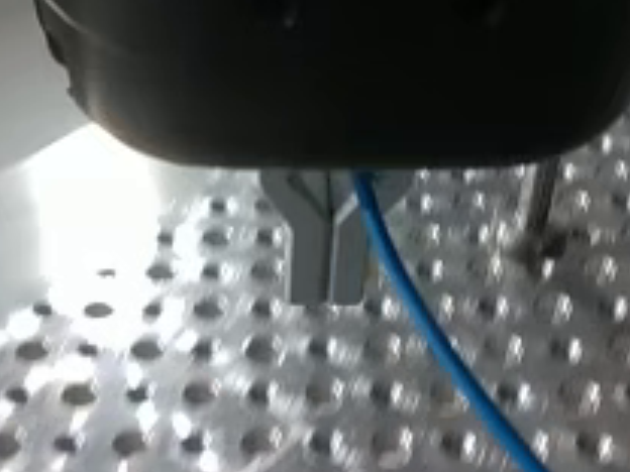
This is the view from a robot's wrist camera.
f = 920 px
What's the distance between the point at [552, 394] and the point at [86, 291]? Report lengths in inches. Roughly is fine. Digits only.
5

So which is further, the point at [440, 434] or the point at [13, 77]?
point at [13, 77]

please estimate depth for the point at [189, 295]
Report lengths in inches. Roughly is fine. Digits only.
9

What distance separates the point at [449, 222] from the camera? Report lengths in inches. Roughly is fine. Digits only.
10

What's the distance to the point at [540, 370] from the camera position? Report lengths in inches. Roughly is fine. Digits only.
9

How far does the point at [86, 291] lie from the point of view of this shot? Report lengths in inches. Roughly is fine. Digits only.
9

